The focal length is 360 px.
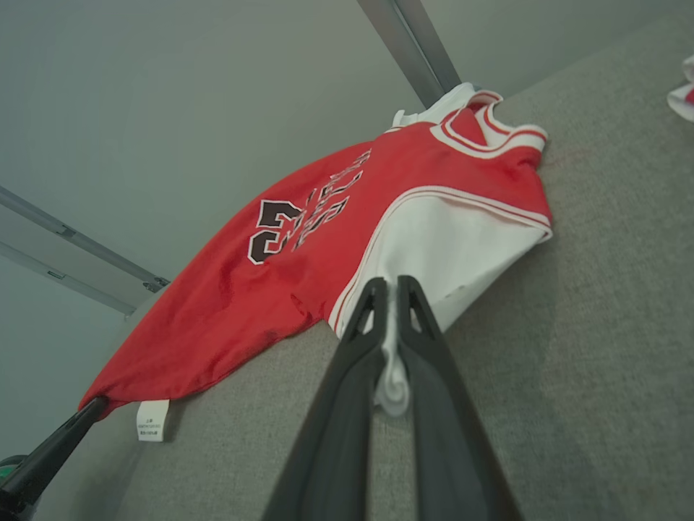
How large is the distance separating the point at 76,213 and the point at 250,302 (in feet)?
2.86

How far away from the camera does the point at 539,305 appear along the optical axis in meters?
0.14

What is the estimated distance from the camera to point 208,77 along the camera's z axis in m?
0.60

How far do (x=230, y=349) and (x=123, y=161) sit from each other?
0.68m

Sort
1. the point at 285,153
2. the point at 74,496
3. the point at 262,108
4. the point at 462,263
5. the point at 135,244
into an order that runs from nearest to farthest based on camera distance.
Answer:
1. the point at 462,263
2. the point at 74,496
3. the point at 262,108
4. the point at 285,153
5. the point at 135,244

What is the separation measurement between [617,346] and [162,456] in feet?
0.99

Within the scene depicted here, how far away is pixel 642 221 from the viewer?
129mm

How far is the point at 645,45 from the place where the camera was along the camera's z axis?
0.563 ft

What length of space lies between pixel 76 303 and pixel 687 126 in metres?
1.21

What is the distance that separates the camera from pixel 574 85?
0.19 meters

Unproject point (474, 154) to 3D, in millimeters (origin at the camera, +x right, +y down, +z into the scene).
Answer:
(68, -57, 185)

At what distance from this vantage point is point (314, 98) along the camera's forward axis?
608mm

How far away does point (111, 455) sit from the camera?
13.23 inches

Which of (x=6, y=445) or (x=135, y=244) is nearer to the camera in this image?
(x=6, y=445)

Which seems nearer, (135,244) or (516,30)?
(516,30)

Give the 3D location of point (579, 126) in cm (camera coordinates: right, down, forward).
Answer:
(12.0, -6.9, 17.2)

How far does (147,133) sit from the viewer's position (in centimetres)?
70.6

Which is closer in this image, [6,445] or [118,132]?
[118,132]

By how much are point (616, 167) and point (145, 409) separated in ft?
1.17

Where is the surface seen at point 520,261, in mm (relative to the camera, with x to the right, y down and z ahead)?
(78, 1, 155)

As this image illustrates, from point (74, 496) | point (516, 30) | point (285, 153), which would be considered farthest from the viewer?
point (285, 153)

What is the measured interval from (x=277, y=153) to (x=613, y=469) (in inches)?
27.57

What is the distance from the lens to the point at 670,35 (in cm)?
16.3
